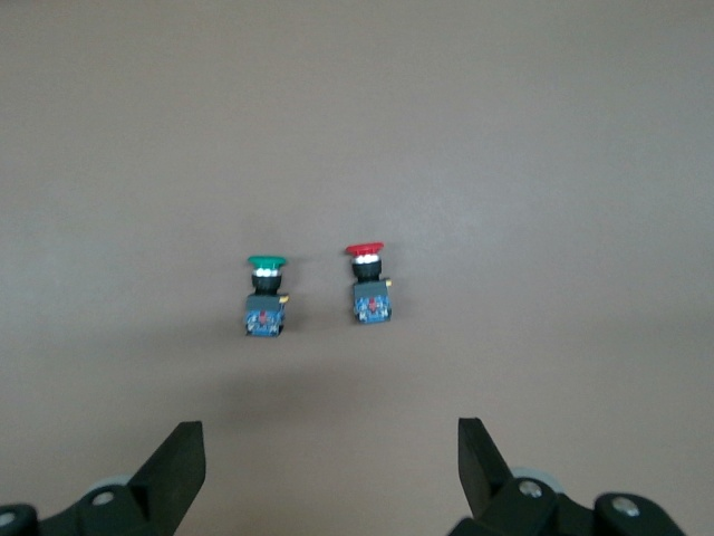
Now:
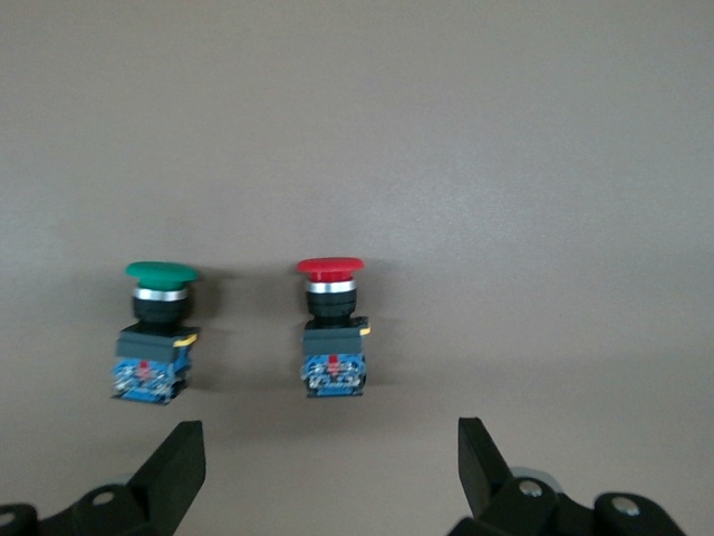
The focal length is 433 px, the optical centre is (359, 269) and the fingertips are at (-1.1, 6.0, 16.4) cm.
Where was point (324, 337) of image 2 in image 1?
[364, 289]
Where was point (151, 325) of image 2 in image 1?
[264, 290]
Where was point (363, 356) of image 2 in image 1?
[389, 298]
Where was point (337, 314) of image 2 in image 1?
[371, 275]
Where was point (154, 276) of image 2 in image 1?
[263, 262]
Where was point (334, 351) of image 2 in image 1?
[371, 295]
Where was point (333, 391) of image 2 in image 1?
[373, 320]
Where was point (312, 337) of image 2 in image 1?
[358, 289]
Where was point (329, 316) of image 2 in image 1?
[366, 276]
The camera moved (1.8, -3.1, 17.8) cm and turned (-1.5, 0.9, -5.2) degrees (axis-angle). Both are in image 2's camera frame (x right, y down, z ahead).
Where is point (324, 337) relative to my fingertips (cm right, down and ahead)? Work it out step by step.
In image 1: (364, 289)
Lens distortion: small
With the camera's turn undone = (364, 289) rotated by (1.5, -0.9, 5.2) degrees = (356, 278)
Disparity in y = 278 - 337 = -59 px
Pixels from centre = 278 - 269 = 9 px
Depth = (focal length * move down - pixels from centre * move ahead) / disparity = (433 * (-3.1) - 9 * 17.8) / (-59) = (-1342.3 - 160.2) / (-59) = -1502.5 / (-59) = 25.5 cm
Right of the camera = (x - centre x) * depth / focal length = (324 - 359) * 25.5 / 433 = -2.1 cm
Down from the camera = (y - centre y) * depth / focal length = (337 - 269) * 25.5 / 433 = 4.0 cm
From the fingertips = (right, down, depth) - fingertips = (-2.1, 4.0, 25.5) - (-1.1, 6.0, 16.4) = (-1.0, -2.0, 9.1) cm
Is that point where the fingertips would close? no
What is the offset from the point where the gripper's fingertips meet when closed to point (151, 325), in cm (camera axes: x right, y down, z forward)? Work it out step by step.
In image 1: (264, 290)
Lens distortion: small
With the camera's turn undone = (264, 290) rotated by (1.5, -0.9, 5.2) degrees = (256, 270)
Disparity in x = 256 - 151 = 105 px
Pixels from centre = 256 - 359 = -103 px
Depth = (focal length * move right - pixels from centre * move ahead) / disparity = (433 * 1.8 - (-103) * 17.8) / 105 = (779.4 - (-1833.4)) / 105 = 2612.8 / 105 = 24.9 cm
Right of the camera = (x - centre x) * depth / focal length = (151 - 359) * 24.9 / 433 = -12.0 cm
Down from the camera = (y - centre y) * depth / focal length = (325 - 269) * 24.9 / 433 = 3.2 cm
From the fingertips = (right, down, depth) - fingertips = (-12.0, 3.2, 24.9) - (-1.1, 6.0, 16.4) = (-10.9, -2.8, 8.5) cm
Is that point where the fingertips would close? no
